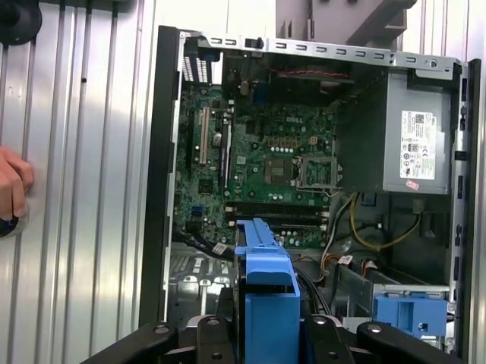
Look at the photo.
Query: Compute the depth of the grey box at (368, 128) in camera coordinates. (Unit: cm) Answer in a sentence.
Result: The grey box at (368, 128) sits about 38.1 centimeters away.
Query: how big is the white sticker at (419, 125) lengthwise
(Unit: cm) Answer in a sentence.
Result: I make the white sticker at (419, 125) about 7.7 centimeters.
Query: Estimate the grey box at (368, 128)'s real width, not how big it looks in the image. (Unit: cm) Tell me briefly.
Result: Probably around 16.0 centimeters.
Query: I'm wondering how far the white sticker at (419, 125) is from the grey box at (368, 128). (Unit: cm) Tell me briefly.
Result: Roughly 5.7 centimeters in a straight line.
